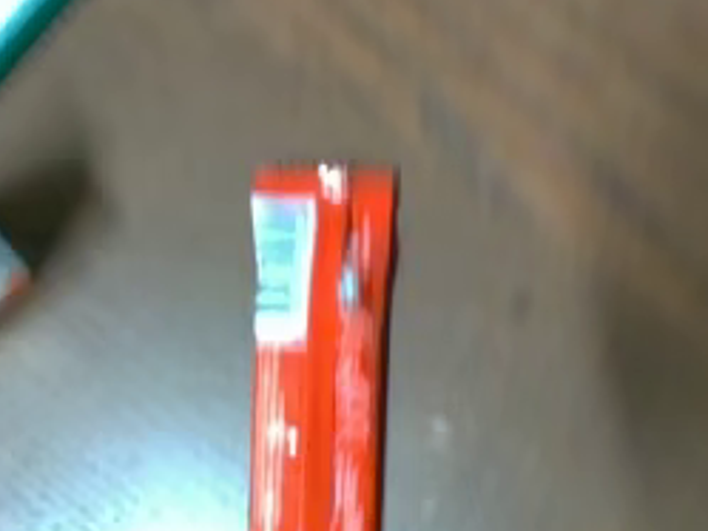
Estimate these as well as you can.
<question>Find the real distance, not the image one, between the point at (527, 364) and the point at (575, 171).
a. 0.103 m
b. 0.224 m
c. 0.048 m
d. 0.488 m</question>
<answer>c.</answer>
<question>How much distance separates the camera from the point at (575, 171)?
a. 0.126 m
b. 0.217 m
c. 0.374 m</question>
<answer>b.</answer>
<question>The point at (459, 523): less than 0.09 m from camera?
a. No
b. Yes</question>
<answer>a.</answer>
<question>I want to know how far the point at (527, 364) is from the camera.
a. 0.214 m
b. 0.098 m</question>
<answer>a.</answer>
<question>From where this photo was taken, how far away is the point at (396, 75)?
a. 0.066 m
b. 0.123 m
c. 0.228 m</question>
<answer>c.</answer>
<question>How far from the camera would you say the point at (297, 92) is?
a. 0.359 m
b. 0.554 m
c. 0.232 m
d. 0.150 m</question>
<answer>c.</answer>
<question>How far off is the point at (297, 92) from the point at (626, 478)?
a. 0.224 m
b. 0.067 m
c. 0.122 m
d. 0.409 m</question>
<answer>c.</answer>
